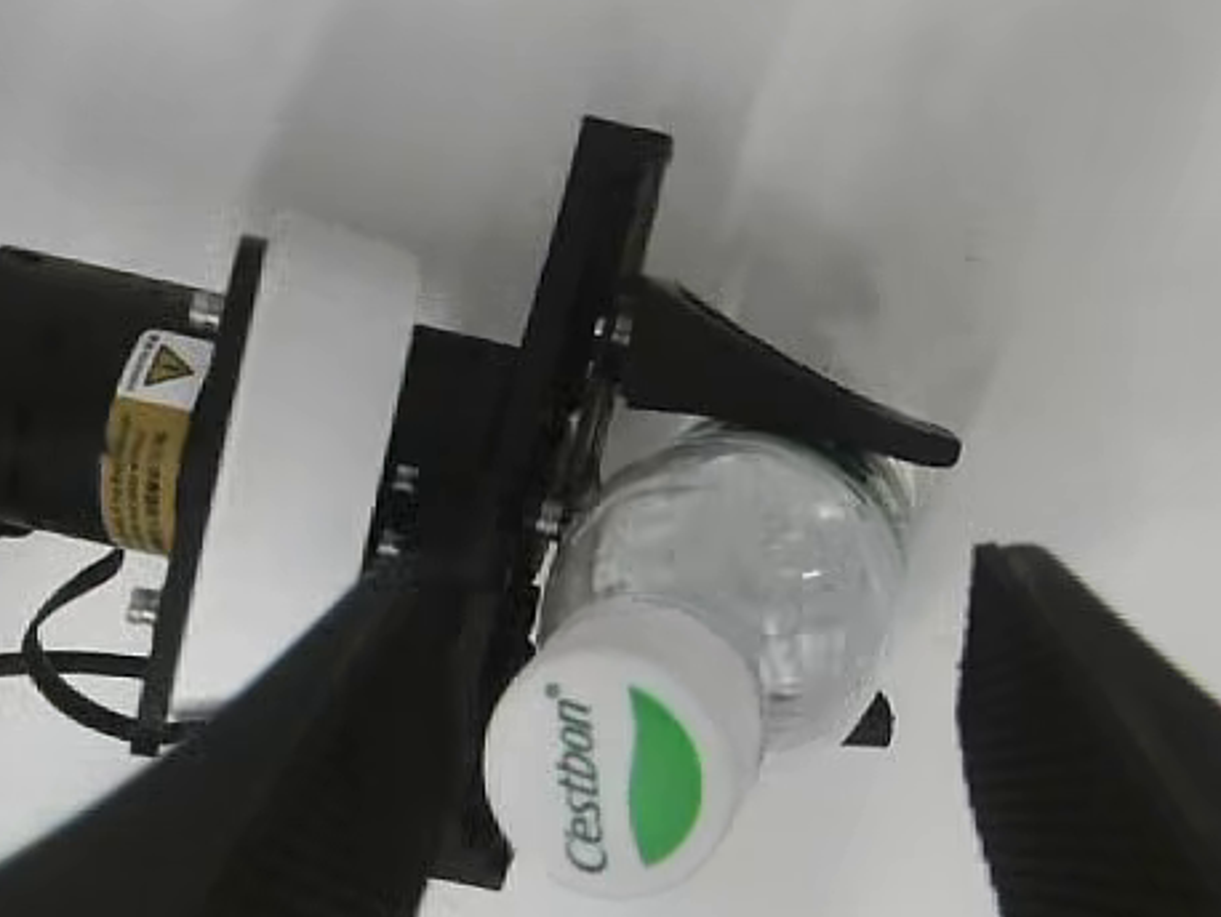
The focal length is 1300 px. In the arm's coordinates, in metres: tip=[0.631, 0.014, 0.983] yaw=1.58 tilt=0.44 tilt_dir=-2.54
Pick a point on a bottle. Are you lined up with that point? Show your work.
Bottle: at (758, 555)
Going straight down, the gripper lands at: (866, 465)
Error right in the image ≈ -0.013 m
Error up in the image ≈ -0.010 m
Image right, in the arm's axes = (cos(yaw), sin(yaw)) = (cos(1.58), sin(1.58)) = (-0.009, 1.000)
Image up, in the arm's axes = (-sin(yaw), cos(yaw)) = (-1.000, -0.009)
Move = error right × image right + error up × image up = -0.013 × (-0.009, 1.000) + (-0.010) × (-1.000, -0.009) = (0.010, -0.013) m
Target = tip + move = (0.631, 0.014) + (0.010, -0.013) = (0.641, 0.001) m
Distance to move = √(0.010² + (-0.013)²) = 0.016 m
Lined up (within 0.02 m)? 0.016 < 0.02, so yes
